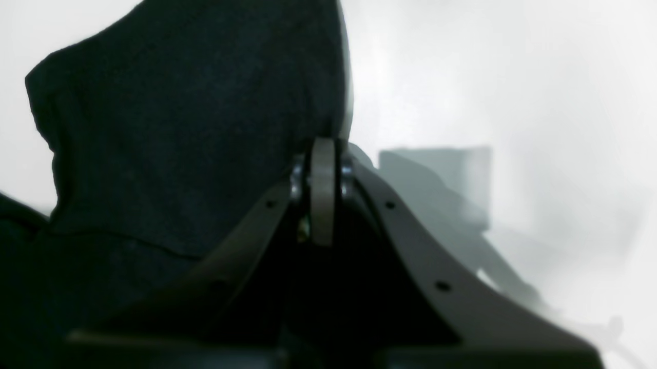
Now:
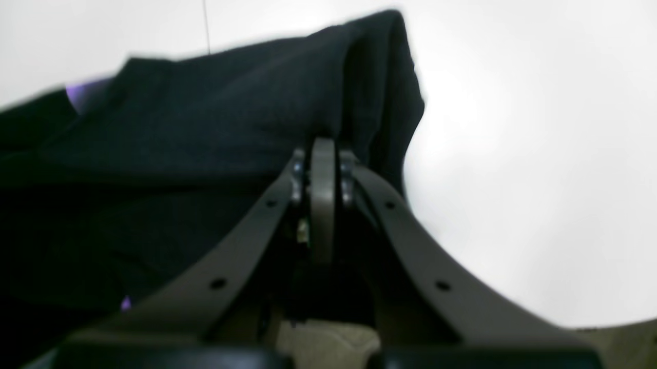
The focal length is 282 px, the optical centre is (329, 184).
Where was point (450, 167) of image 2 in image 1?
out of view
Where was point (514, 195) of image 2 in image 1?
out of view
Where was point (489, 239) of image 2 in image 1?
out of view
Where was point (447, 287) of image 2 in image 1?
on the gripper
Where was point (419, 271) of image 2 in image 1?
on the gripper
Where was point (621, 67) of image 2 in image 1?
out of view
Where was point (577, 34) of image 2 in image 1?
out of view
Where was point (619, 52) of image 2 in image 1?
out of view
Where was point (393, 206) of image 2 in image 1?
on the gripper
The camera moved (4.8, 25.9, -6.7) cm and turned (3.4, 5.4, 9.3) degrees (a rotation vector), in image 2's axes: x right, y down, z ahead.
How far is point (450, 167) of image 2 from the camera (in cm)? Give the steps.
Match in image 1: out of view, so can't triangulate
Estimated depth ~ 21.4 cm
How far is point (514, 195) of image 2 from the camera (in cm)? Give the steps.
Match in image 1: out of view, so can't triangulate
Estimated depth ~ 20.8 cm
